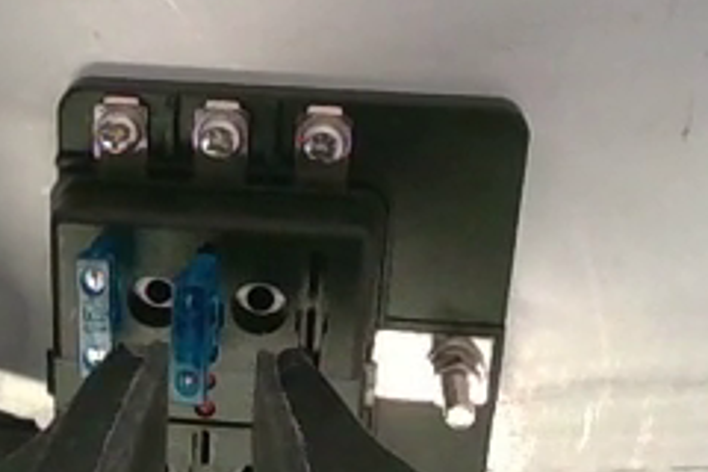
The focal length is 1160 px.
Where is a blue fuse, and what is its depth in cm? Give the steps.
Pixel: (199, 284)
Edges: (186, 403), (205, 251)
Span in pixels = √((205 - 186)² + (403 - 251)²) = 153 px
Real span ≈ 2.3 cm
Depth = focal length · real span / span in pixels = 1160 · 2.3 / 153 = 17.4 cm
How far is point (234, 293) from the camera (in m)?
0.17
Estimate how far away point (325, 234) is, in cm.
16.5
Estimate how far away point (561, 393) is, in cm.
19.1
